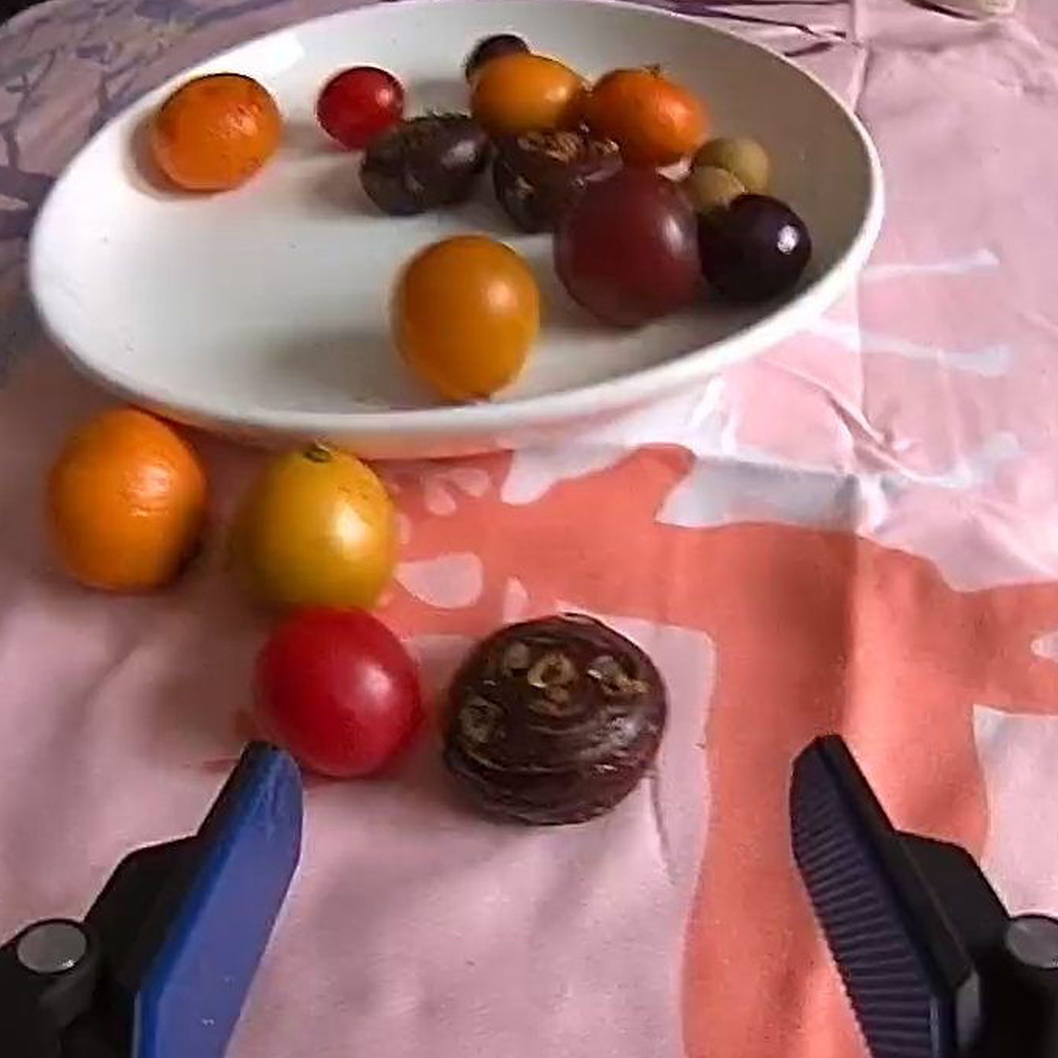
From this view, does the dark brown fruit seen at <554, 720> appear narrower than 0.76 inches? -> Nope
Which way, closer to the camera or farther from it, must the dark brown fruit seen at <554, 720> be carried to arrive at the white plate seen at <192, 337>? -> Farther
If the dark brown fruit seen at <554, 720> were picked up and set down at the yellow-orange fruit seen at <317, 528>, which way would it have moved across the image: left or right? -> Left
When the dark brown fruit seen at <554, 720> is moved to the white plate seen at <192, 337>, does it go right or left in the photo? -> Left
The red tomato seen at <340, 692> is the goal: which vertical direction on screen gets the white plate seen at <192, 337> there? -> Down
